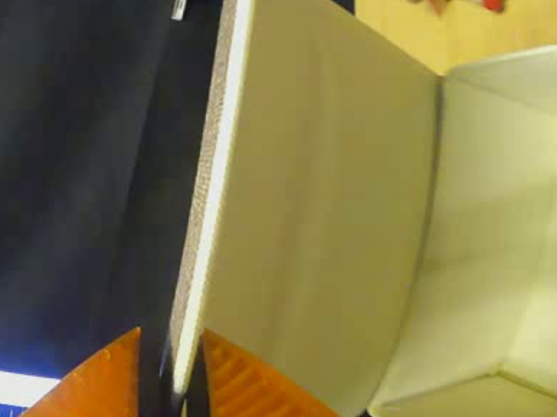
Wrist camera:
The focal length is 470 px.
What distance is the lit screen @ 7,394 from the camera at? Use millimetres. 842
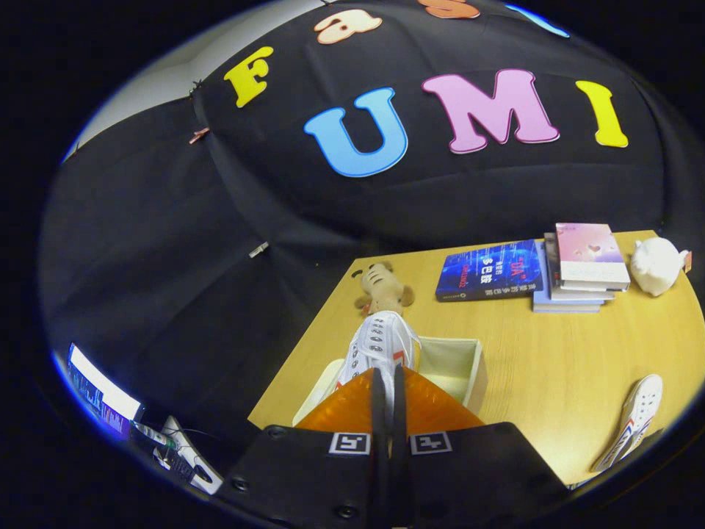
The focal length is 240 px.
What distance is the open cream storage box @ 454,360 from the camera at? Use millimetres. 312
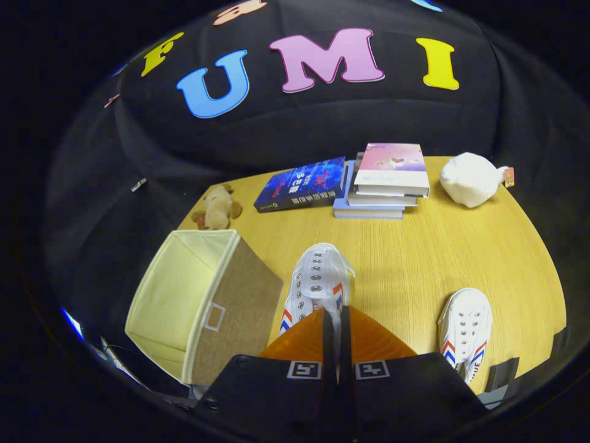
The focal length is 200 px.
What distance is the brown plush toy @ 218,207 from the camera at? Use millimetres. 627
